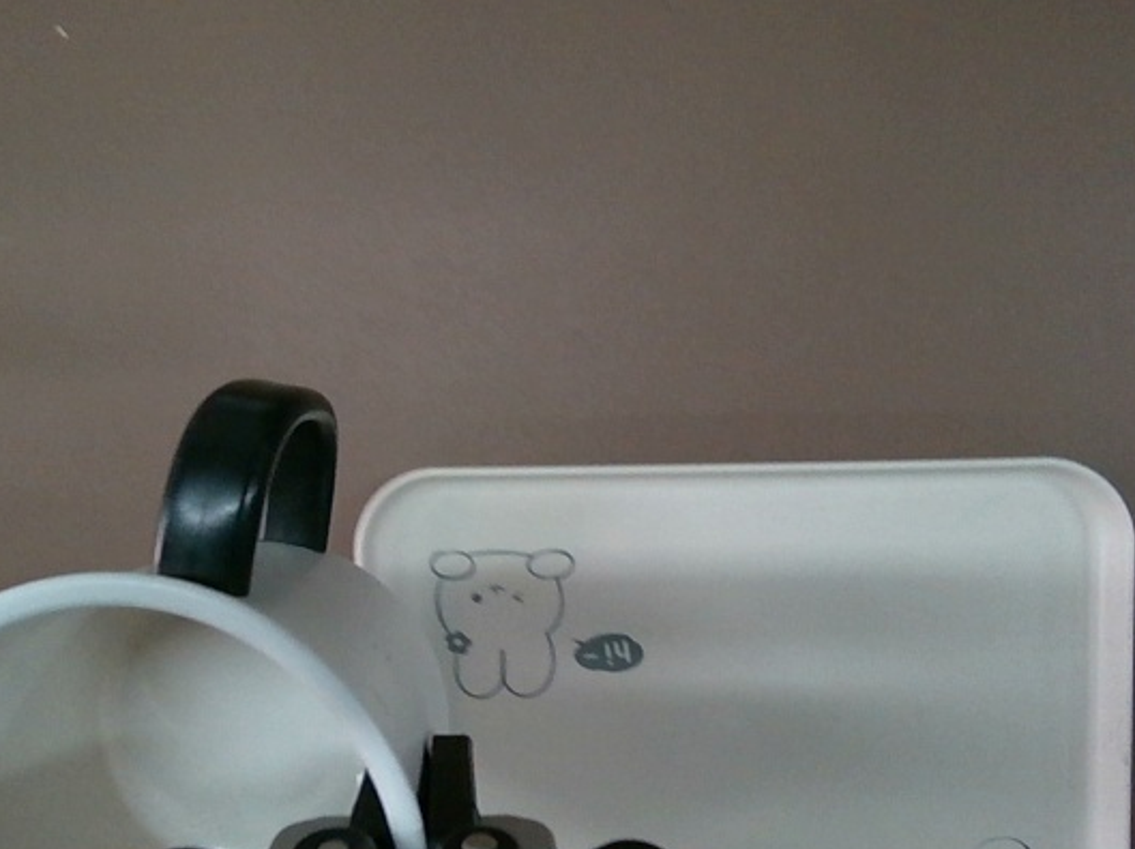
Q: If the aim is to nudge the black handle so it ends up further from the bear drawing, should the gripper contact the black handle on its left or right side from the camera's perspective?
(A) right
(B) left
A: A
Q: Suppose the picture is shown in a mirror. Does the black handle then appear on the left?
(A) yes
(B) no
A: B
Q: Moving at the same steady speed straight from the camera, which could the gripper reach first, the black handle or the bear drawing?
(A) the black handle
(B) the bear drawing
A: A
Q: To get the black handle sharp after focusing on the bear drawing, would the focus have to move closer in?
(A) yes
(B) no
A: A
